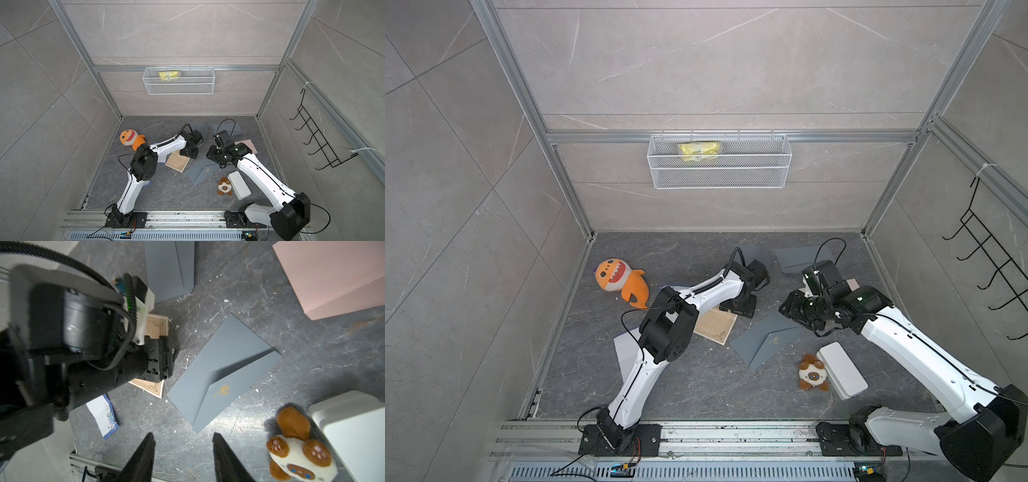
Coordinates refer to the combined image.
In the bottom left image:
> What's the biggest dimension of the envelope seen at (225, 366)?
22.1 cm
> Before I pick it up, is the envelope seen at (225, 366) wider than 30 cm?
nope
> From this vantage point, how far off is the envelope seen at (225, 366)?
26.0 cm
